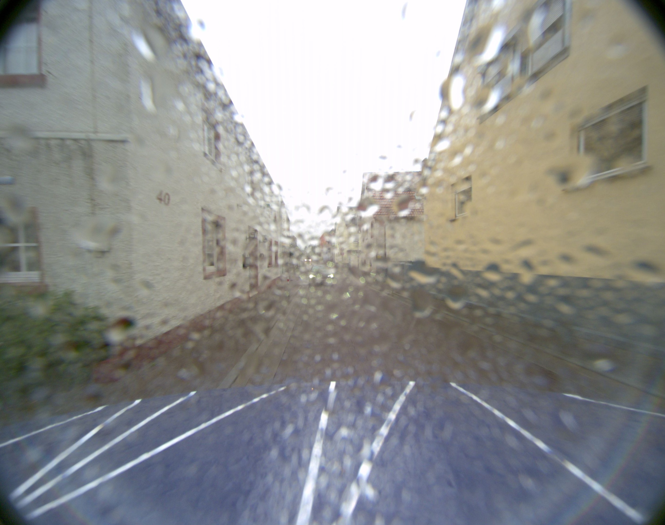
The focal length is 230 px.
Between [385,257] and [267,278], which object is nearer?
[267,278]

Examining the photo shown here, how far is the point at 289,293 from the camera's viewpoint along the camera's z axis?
12.4 m

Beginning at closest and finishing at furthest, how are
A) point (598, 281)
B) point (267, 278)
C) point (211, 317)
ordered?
point (598, 281), point (211, 317), point (267, 278)

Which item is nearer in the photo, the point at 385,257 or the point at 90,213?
the point at 90,213

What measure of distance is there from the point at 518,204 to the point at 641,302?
271 centimetres

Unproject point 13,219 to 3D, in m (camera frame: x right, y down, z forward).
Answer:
(-4.11, -0.59, 2.99)

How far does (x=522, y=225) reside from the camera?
5.23 m

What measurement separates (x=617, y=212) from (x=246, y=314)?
8487 mm

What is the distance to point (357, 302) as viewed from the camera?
9.66m

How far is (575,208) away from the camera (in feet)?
13.8

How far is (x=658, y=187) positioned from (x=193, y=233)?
764 centimetres

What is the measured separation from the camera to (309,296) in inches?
461

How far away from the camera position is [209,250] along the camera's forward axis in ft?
20.3

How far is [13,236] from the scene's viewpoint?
3176mm

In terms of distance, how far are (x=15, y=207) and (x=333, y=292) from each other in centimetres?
1085

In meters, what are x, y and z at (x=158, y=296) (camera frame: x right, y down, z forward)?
(-2.84, 0.50, 3.79)

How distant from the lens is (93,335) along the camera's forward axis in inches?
122

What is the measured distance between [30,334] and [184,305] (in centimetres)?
192

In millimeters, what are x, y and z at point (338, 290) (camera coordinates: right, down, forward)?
(303, 1514, 14008)

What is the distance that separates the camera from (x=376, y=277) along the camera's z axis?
1884 centimetres

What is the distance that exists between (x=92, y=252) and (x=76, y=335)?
3.50ft

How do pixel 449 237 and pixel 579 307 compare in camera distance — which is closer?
pixel 579 307

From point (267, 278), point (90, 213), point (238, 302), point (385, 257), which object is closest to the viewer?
point (90, 213)
